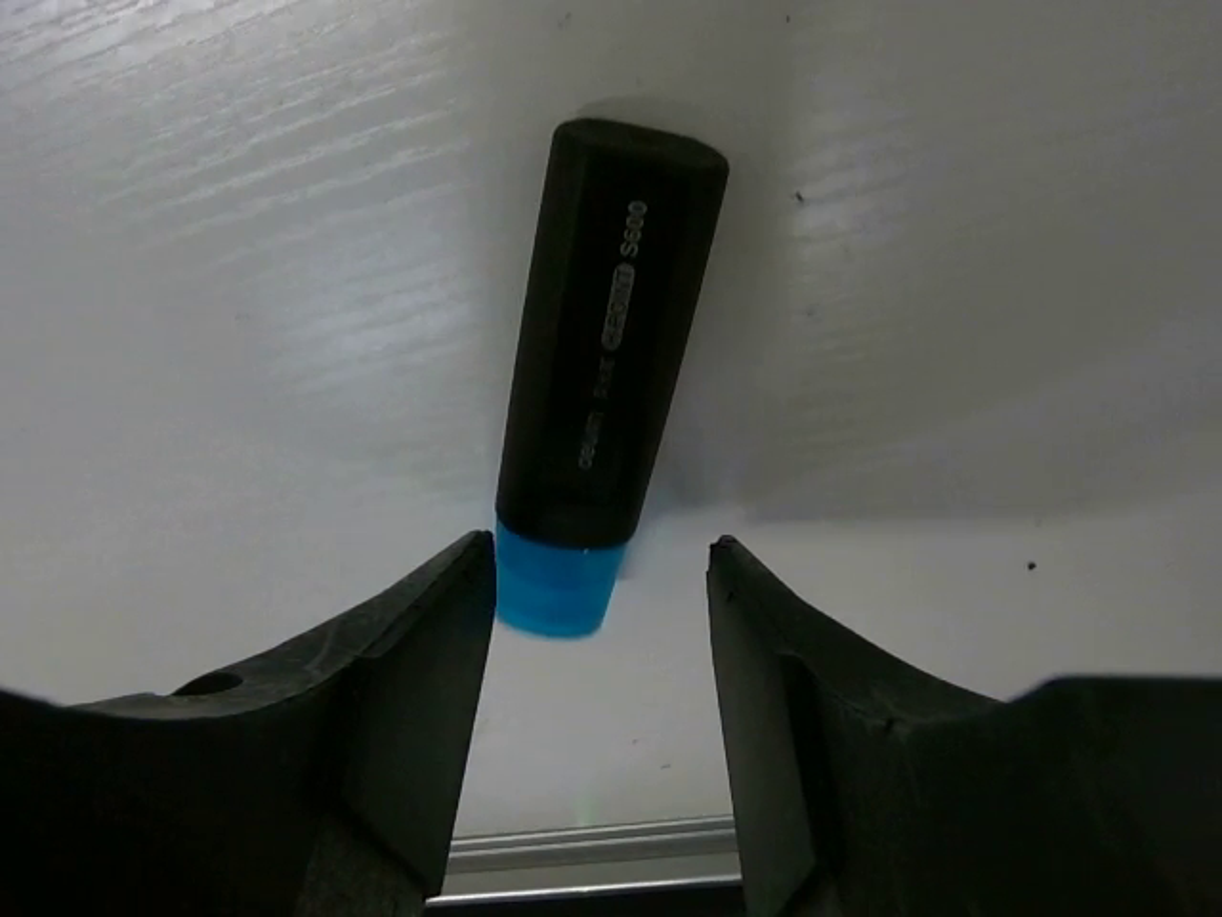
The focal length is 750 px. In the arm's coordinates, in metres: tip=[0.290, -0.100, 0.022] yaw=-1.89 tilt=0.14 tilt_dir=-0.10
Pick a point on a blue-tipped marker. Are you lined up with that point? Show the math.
Blue-tipped marker: pixel (602, 363)
Where the gripper would land: (598, 549)
Gap right in the image ≈ 0.002 m
Gap up in the image ≈ 0.047 m
Image right, in the arm's axes = (cos(yaw), sin(yaw)) = (cos(-1.89), sin(-1.89)) = (-0.314, -0.949)
Image up, in the arm's axes = (-sin(yaw), cos(yaw)) = (0.949, -0.314)
Move = gap right * image right + gap up * image up = 0.002 * (-0.314, -0.949) + 0.047 * (0.949, -0.314) = (0.044, -0.017) m
New position = tip + move = (0.290, -0.100) + (0.044, -0.017) = (0.334, -0.117) m
Distance to move = sqrt(0.044^2 + (-0.017)^2) = 0.047 m
Lined up (within 0.02 m)? 0.047 >= 0.02, so no
